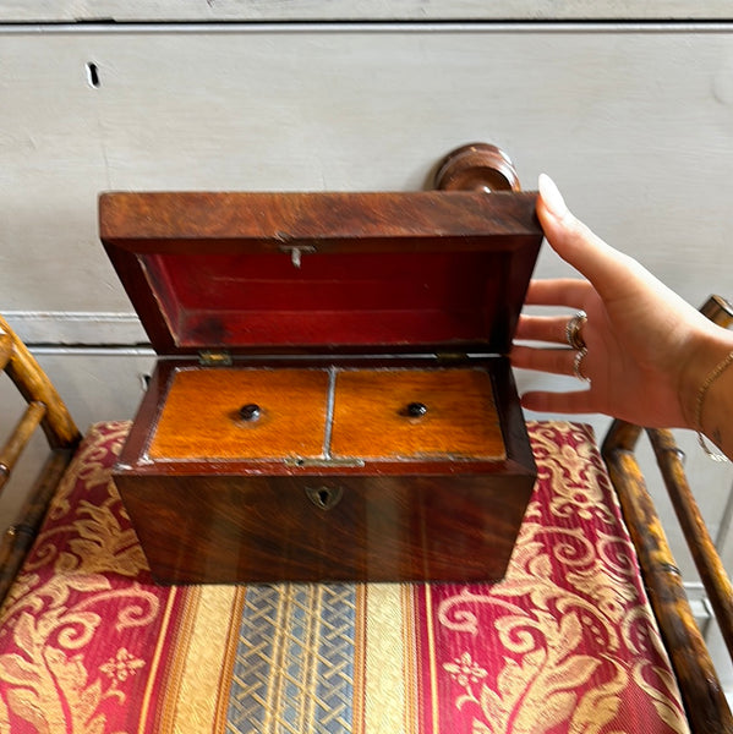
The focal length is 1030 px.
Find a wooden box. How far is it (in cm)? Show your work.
Position in the image: (327, 382)
Edges: (107, 250), (532, 466)
Span in the image = √((532 - 107)² + (466 - 250)²) = 477 px
Physical span ≈ 25.0 cm
Depth = focal length · physical span / span in the image = 1030 · 25.0 / 477 = 54.0 cm
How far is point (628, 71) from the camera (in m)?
0.569
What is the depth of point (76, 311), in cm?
68.7
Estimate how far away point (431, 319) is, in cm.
58.0
